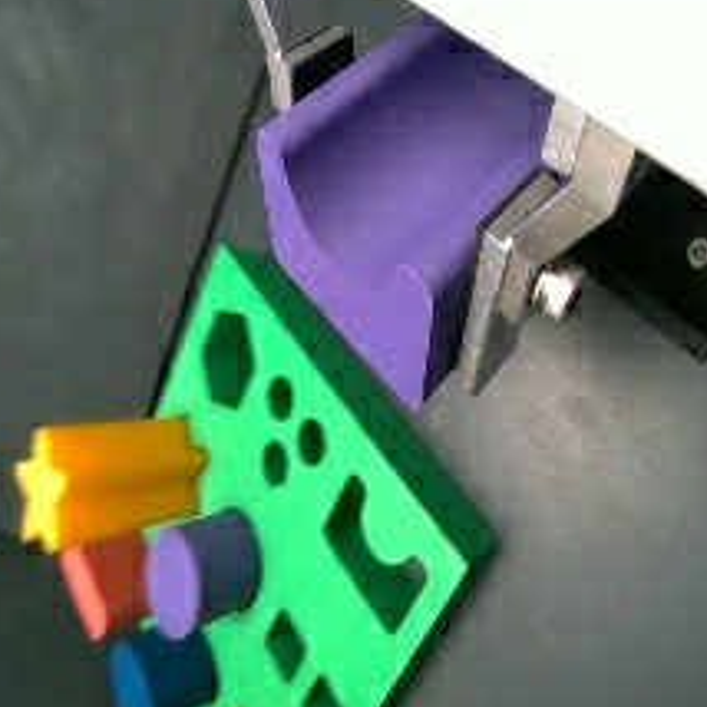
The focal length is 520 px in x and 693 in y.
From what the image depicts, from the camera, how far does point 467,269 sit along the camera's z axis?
12.0 centimetres

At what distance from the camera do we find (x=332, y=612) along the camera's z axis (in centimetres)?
30.2

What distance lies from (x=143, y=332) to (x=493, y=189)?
0.40m

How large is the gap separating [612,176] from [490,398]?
0.708 feet

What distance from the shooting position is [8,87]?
38.0 cm

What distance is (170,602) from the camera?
1.012ft

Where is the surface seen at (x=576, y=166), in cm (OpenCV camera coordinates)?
(4.2, -2.6, 9.7)

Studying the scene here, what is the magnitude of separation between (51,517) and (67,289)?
0.19 m

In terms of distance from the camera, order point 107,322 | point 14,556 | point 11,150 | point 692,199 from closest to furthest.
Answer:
point 692,199, point 11,150, point 107,322, point 14,556

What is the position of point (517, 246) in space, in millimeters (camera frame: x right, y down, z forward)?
(34, -17, 107)

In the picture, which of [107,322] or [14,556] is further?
[14,556]

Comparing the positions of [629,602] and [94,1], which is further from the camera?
[94,1]

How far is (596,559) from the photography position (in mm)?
268

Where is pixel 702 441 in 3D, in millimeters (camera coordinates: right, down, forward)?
(167, 32, 243)

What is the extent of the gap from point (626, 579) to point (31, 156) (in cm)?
45.5

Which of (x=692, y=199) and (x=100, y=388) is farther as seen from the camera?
(x=100, y=388)

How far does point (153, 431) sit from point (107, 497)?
4.7cm

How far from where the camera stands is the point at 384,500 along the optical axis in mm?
284

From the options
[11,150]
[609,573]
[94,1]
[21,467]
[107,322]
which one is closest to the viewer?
[609,573]

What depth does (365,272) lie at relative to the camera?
140 millimetres

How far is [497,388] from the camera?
0.30m

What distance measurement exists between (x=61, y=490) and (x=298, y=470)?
0.437 ft

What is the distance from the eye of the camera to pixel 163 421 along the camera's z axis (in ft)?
1.20
